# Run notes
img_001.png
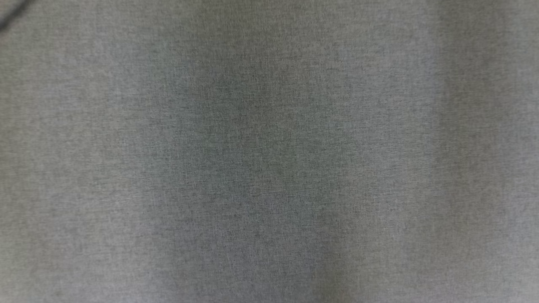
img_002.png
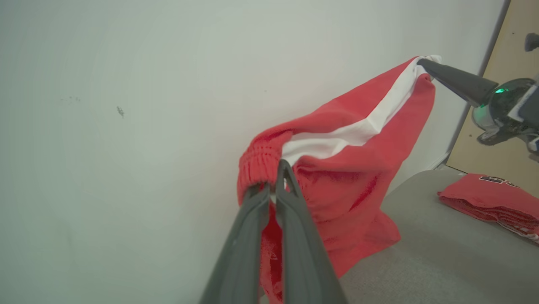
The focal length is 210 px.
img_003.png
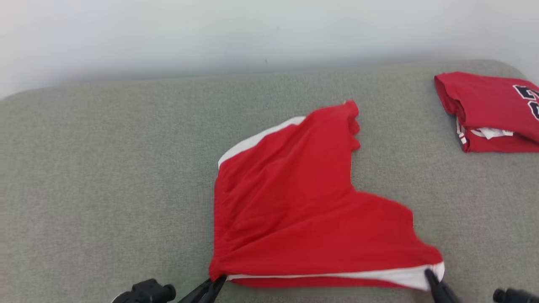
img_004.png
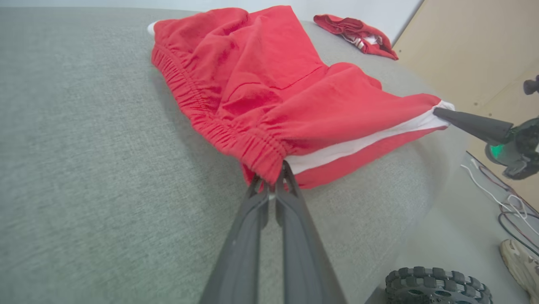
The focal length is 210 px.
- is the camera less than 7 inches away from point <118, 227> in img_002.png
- no
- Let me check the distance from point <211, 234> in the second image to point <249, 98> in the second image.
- 8.7 inches
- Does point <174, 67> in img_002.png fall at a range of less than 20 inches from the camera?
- yes
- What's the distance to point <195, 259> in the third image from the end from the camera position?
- 12.9 inches
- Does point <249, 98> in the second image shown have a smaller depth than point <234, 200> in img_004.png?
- no
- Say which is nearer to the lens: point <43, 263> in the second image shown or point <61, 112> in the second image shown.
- point <61, 112> in the second image shown
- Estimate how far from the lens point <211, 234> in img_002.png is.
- 13.1 inches
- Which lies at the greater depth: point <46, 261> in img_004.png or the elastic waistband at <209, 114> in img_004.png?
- the elastic waistband at <209, 114> in img_004.png
